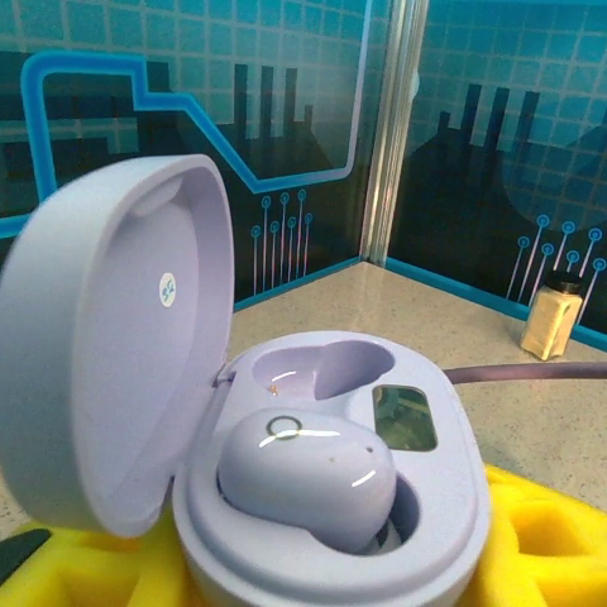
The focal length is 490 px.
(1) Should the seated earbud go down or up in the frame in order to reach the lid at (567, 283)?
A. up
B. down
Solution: A
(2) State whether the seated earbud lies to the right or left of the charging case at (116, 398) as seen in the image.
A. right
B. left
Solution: A
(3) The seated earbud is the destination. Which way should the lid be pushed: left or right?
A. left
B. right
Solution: A
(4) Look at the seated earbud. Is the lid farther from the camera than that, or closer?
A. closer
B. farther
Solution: B
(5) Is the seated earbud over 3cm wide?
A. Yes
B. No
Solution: B
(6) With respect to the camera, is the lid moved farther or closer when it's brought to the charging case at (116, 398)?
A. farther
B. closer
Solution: B
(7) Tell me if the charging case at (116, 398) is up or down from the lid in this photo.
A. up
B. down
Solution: B
